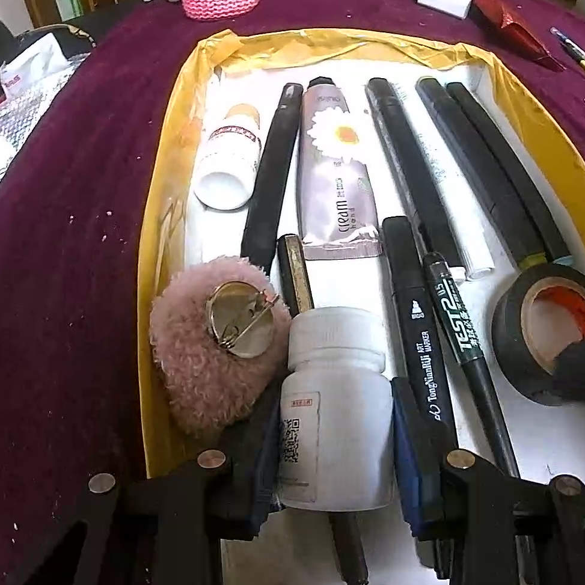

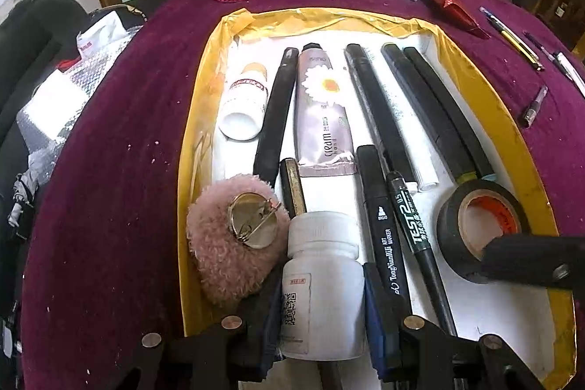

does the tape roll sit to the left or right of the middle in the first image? right
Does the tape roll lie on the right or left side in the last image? right
